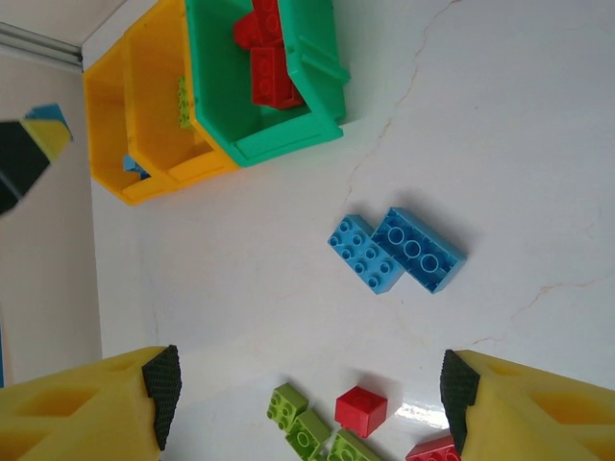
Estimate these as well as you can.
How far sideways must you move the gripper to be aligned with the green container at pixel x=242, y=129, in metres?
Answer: left 0.066
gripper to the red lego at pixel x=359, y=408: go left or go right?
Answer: right
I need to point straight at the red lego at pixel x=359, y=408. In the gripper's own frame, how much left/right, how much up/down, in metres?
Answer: right 0.040; down 0.188
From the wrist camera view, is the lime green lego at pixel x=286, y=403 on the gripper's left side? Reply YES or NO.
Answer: YES
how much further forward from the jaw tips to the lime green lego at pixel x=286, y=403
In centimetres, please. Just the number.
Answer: 17.9
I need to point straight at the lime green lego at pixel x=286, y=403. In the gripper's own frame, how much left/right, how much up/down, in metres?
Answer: left 0.021; down 0.240
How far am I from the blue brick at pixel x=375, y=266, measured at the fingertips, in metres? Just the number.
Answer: 0.210
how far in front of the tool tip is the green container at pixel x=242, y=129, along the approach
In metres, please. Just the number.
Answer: 0.307
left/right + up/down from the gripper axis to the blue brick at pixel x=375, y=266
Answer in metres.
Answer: right 0.051; down 0.087
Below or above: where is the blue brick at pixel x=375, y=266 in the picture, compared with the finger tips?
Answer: above
